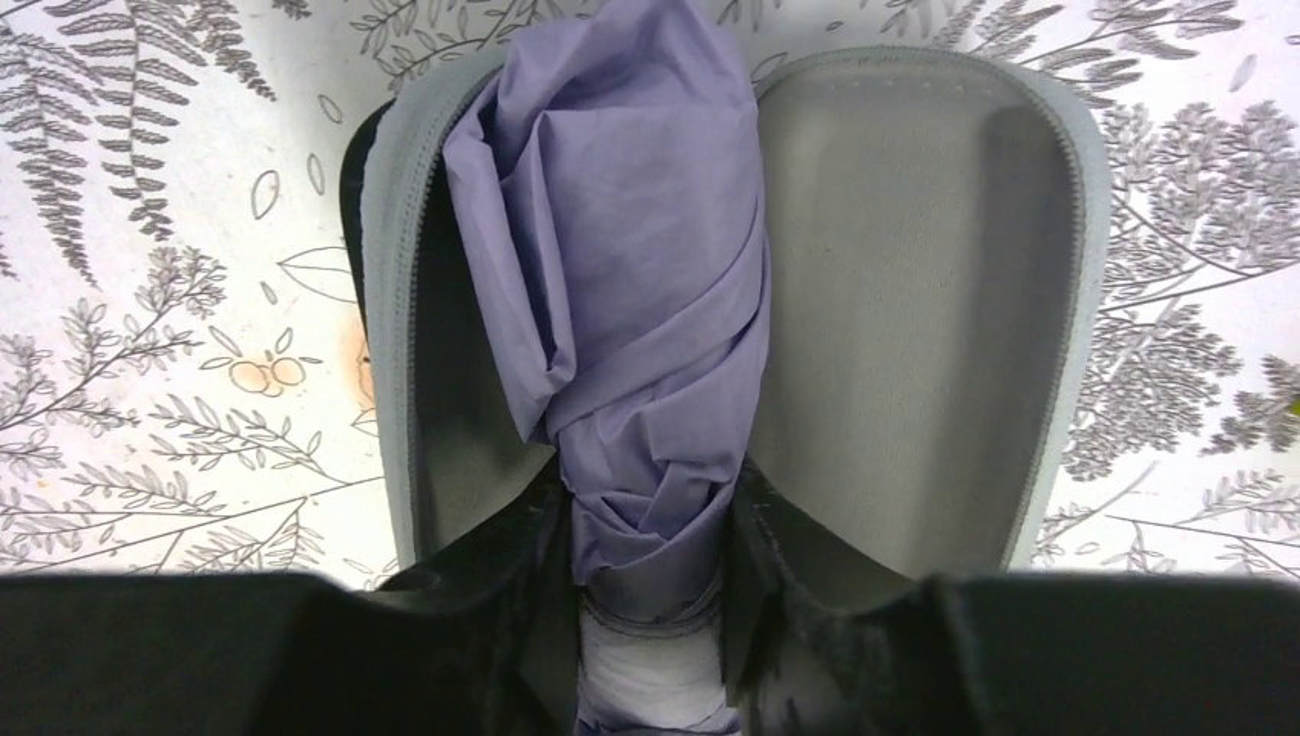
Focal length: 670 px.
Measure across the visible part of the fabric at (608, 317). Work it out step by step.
Physical size: about 4.1 cm
Edges: (492, 348), (768, 276)
Apparent size = sqrt((768 - 492)^2 + (348 - 276)^2) = 285 px
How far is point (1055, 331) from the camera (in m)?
0.126
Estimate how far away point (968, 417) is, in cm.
14.5
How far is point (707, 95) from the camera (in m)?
0.088
